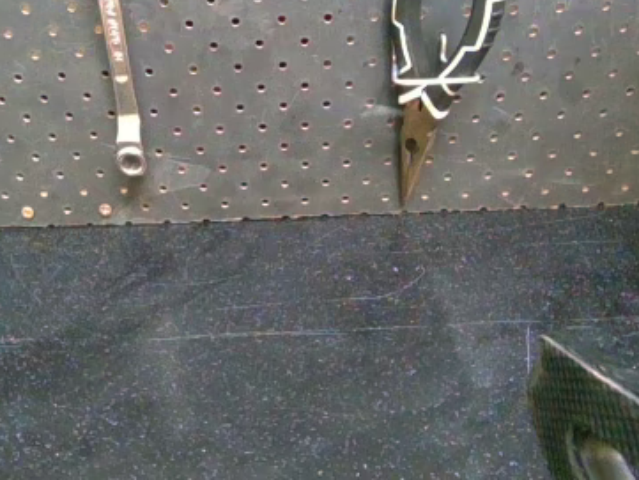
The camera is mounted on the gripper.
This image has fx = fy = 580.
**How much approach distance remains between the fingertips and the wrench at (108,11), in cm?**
Something like 23.6 cm.

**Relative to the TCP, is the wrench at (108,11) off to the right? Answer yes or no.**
no

